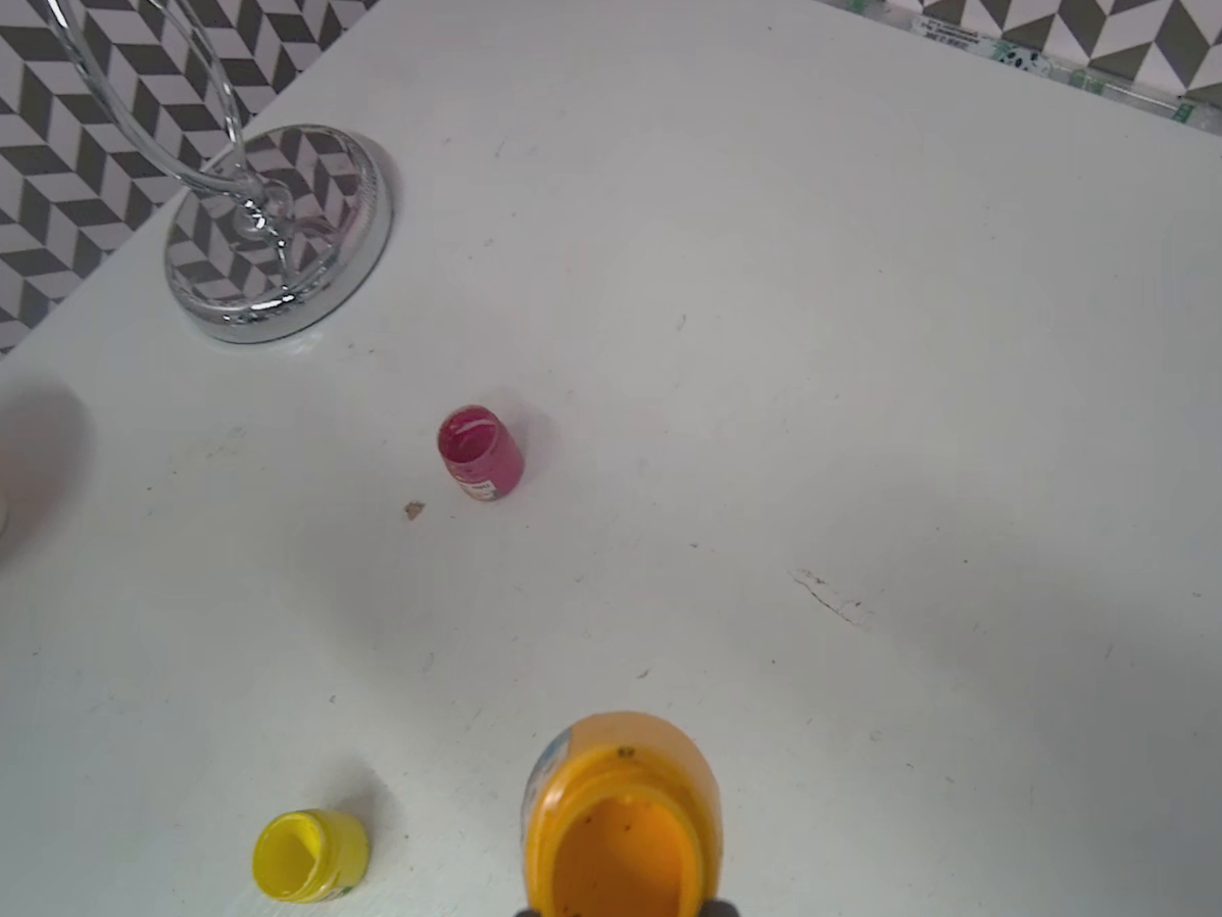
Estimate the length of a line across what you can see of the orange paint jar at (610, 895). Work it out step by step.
True size ≈ 2.6 cm
Edge pixels: (529, 900), (717, 890)
Apparent size = √((717 − 529)² + (900 − 890)²) = 188 px
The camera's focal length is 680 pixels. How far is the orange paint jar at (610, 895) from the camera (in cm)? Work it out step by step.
Depth = focal length × true size ÷ apparent size = 680 × 2.6 ÷ 188 = 9.4 cm
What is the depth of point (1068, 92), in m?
0.370
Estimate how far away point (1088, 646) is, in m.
0.264
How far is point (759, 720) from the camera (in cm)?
27.7
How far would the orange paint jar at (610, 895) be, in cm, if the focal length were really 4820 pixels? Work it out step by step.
Depth = focal length × true size ÷ apparent size = 4820 × 2.6 ÷ 188 = 66.7 cm
